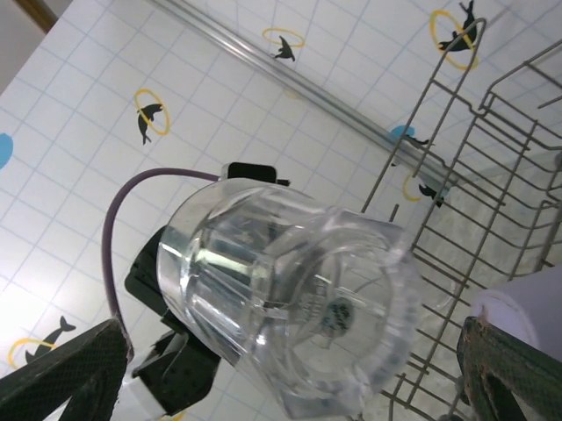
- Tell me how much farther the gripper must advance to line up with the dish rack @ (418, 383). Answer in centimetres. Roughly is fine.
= 20
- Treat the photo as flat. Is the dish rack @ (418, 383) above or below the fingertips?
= below
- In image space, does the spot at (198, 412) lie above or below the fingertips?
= below
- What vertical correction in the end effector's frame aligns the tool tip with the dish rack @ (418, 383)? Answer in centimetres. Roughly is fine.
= down: 29
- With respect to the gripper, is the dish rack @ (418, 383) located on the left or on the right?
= right
